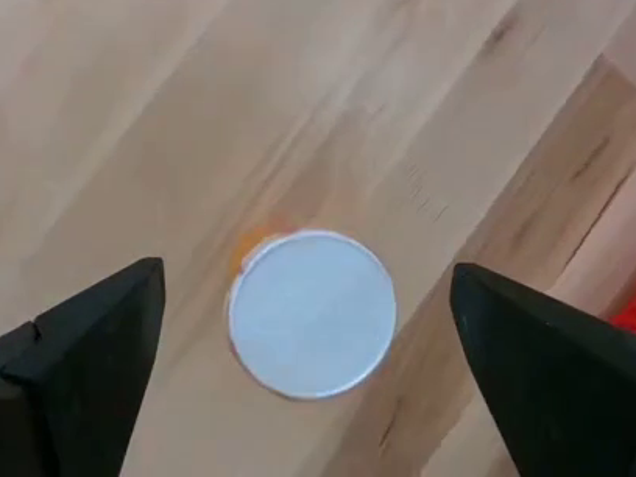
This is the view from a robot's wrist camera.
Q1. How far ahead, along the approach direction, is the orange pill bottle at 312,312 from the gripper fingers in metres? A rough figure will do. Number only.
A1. 0.02

